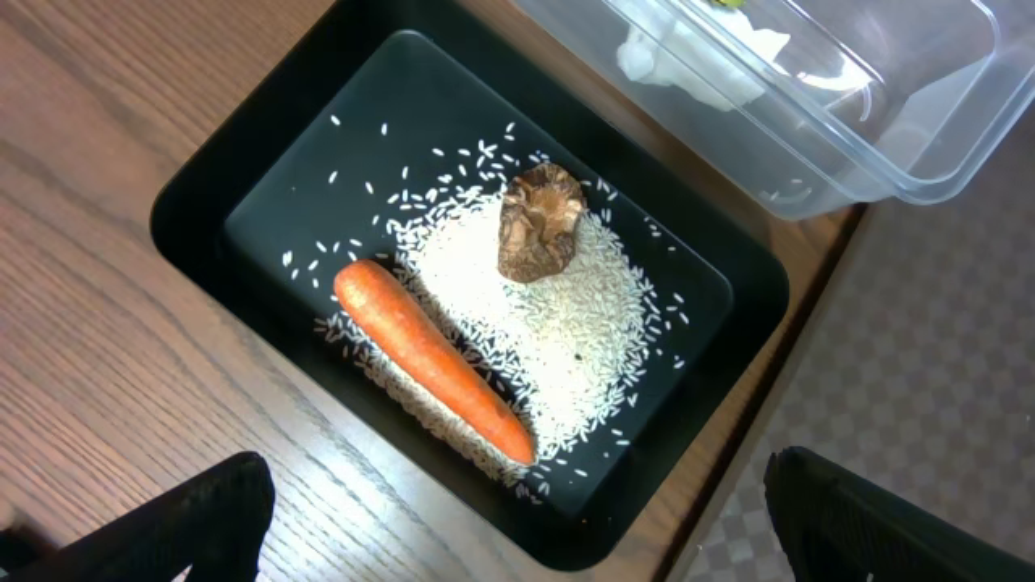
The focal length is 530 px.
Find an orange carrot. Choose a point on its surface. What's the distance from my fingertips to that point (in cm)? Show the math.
Where the fingertips would meet: at (516, 477), depth ≈ 9.5 cm
Orange carrot: at (379, 304), depth ≈ 25.5 cm
Ahead = object depth - fingertip depth = 25.5 - 9.5 = 16.0 cm
Right of the fingertips ≈ -6.8 cm
Down from the fingertips ≈ -2.7 cm
Straight-line distance = √(ahead² + right² + down²) = √(16.0² + (-6.8)² + (-2.7)²) = 17.6 cm
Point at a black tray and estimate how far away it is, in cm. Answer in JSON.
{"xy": [400, 65], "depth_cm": 29.6}
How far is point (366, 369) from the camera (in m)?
0.28
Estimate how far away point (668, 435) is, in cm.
27.2
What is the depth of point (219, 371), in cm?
27.8
